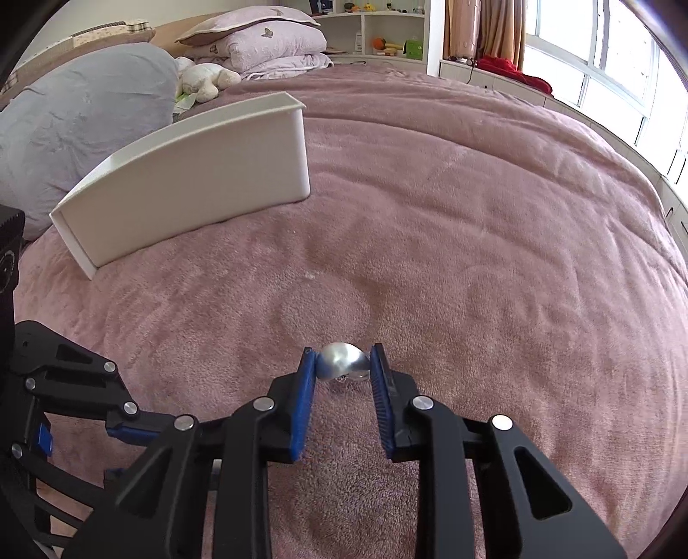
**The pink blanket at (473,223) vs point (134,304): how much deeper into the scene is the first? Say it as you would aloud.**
forty-six millimetres

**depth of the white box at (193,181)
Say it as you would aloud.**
one hundred ninety-four millimetres

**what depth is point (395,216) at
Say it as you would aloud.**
two hundred twenty-two millimetres

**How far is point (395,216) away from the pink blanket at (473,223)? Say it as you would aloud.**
seventy-three millimetres

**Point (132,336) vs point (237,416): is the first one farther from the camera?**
yes

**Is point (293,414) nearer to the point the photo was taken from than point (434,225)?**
yes

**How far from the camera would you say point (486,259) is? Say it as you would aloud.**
one hundred eighty-six millimetres

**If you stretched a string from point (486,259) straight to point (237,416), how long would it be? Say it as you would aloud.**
one hundred ninety-five millimetres

